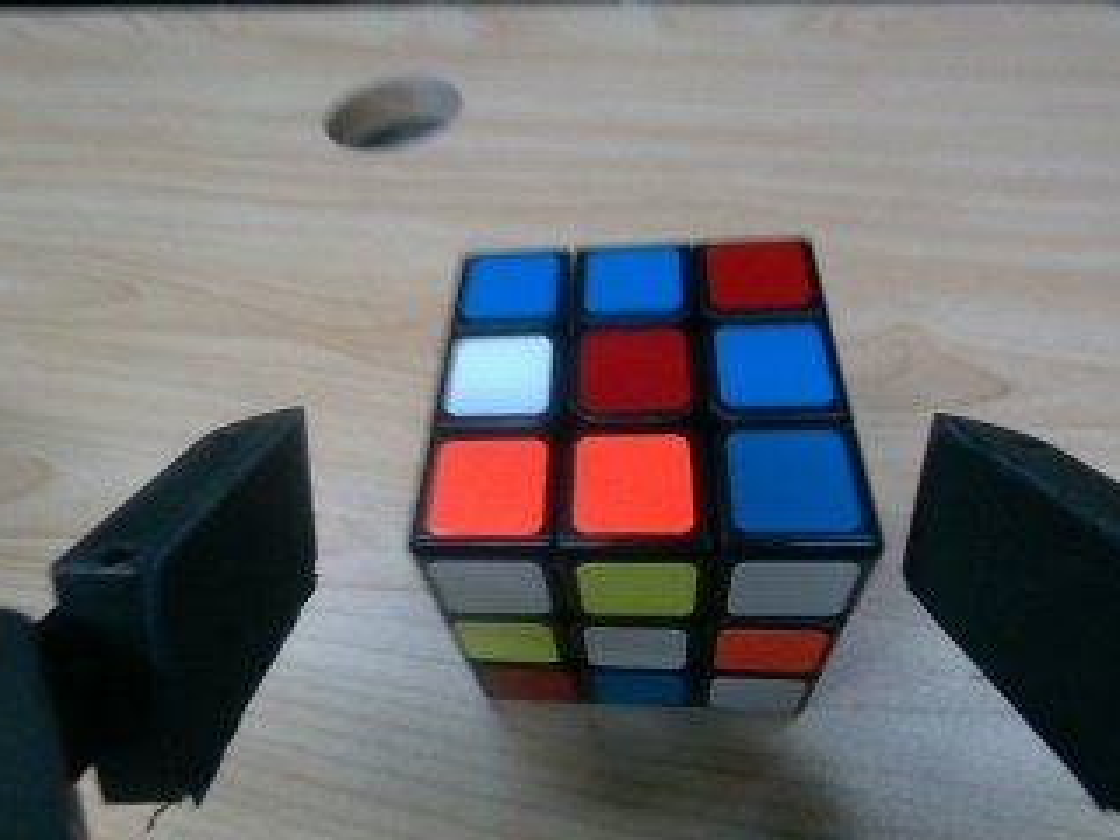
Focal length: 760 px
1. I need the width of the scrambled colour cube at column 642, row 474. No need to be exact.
0.05m
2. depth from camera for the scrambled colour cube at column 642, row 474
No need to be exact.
0.08m
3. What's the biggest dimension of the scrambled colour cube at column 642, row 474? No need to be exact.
0.07m
